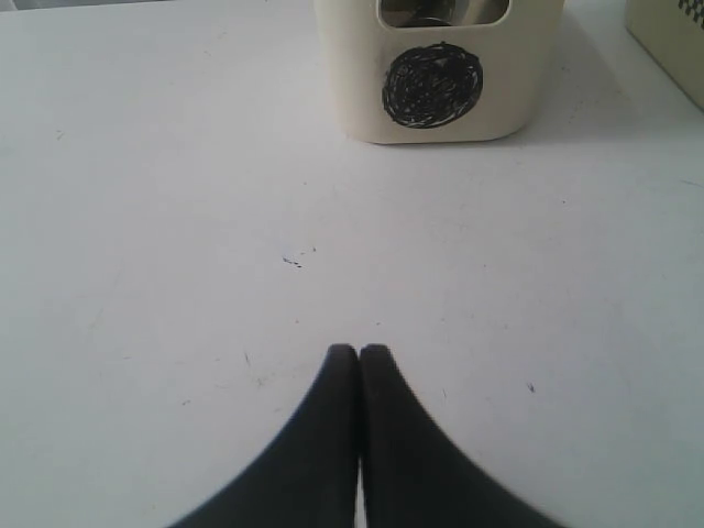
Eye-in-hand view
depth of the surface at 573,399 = 25 cm.
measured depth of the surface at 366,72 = 35 cm.
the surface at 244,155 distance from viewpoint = 41 cm.
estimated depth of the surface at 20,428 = 25 cm.
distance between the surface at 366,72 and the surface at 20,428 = 27 cm.
